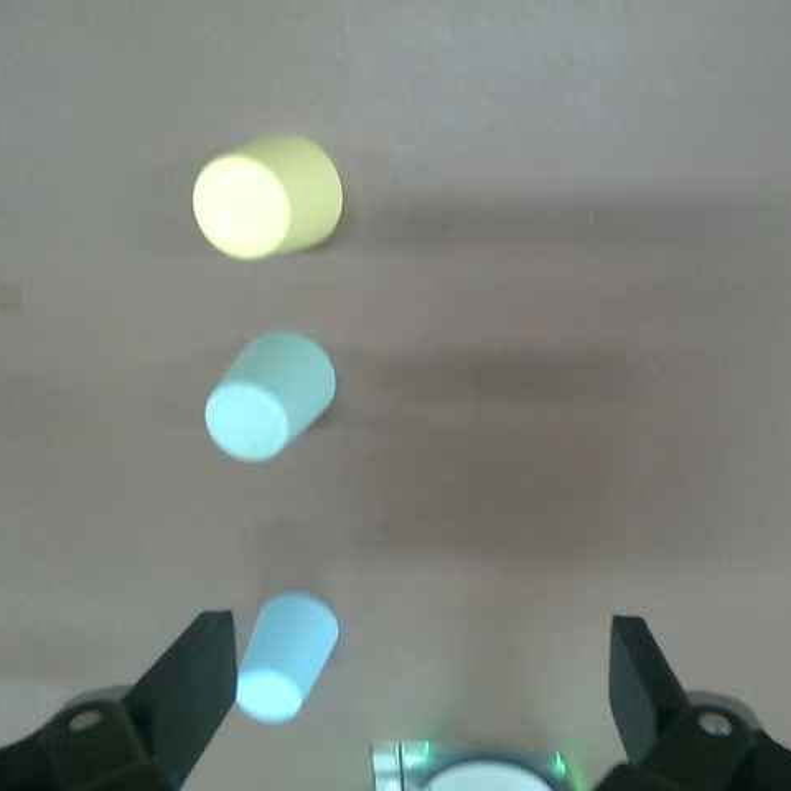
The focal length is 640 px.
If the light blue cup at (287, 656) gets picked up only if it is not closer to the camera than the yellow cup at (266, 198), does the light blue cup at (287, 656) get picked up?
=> yes
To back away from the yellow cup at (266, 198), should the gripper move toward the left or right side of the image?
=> right
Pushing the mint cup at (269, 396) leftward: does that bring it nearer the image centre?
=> no
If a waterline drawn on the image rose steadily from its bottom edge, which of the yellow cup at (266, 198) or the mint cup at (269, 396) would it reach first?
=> the mint cup
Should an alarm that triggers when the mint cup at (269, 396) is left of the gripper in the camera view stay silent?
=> no
